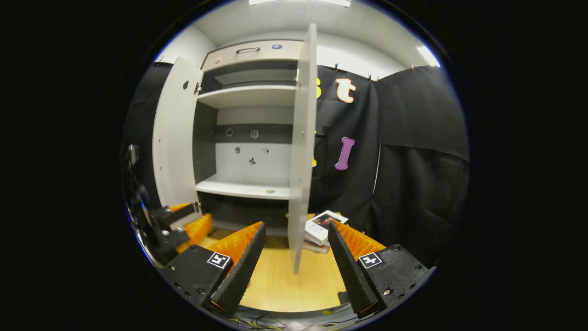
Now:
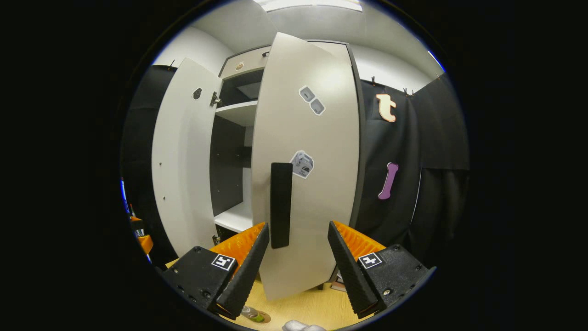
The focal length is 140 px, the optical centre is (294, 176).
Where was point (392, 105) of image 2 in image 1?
[351, 89]
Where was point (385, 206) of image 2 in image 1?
[343, 176]
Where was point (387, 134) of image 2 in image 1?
[343, 112]
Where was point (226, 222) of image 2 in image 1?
[205, 187]
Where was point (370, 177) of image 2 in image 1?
[326, 150]
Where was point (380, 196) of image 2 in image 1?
[337, 166]
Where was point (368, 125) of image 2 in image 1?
[325, 105]
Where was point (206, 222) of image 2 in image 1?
[189, 189]
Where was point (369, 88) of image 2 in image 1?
[330, 73]
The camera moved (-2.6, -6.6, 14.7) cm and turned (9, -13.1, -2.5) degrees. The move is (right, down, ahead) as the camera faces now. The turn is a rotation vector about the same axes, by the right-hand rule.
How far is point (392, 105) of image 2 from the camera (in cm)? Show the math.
Same point in image 1: (351, 89)
Lens distortion: too large to triangulate
Depth by eye ≈ 76.1 cm
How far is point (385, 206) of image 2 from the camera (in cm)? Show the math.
Same point in image 1: (343, 176)
Lens distortion: too large to triangulate
Depth by eye ≈ 83.9 cm
